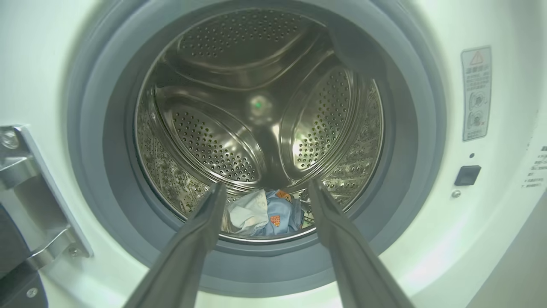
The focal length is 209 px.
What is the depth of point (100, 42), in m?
0.13
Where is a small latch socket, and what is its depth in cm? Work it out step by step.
Position in the image: (466, 174)
Edges: (463, 185), (472, 165)
Size in the image = sqrt((472 - 463)^2 + (185 - 165)^2) = 22 px
Real size ≈ 2.2 cm
Depth = focal length * real size / size in the image = 209 * 2.2 / 22 = 20.9 cm
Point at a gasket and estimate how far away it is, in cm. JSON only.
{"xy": [402, 128], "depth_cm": 19.2}
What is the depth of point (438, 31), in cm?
14.2
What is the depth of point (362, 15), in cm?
13.2
